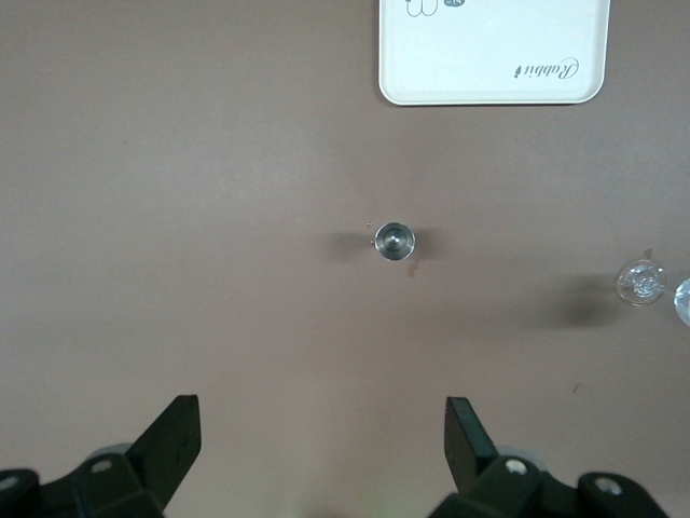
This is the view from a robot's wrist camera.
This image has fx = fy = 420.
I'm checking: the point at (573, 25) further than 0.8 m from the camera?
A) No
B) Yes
A
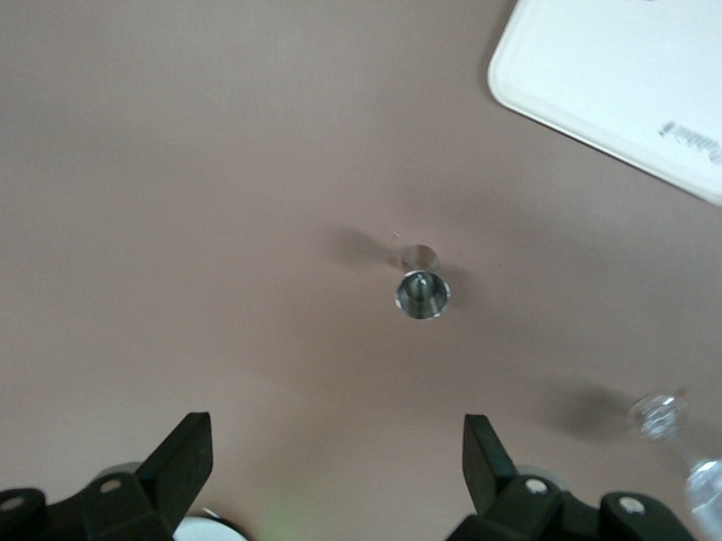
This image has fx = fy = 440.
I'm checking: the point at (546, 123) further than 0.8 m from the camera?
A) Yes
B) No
B
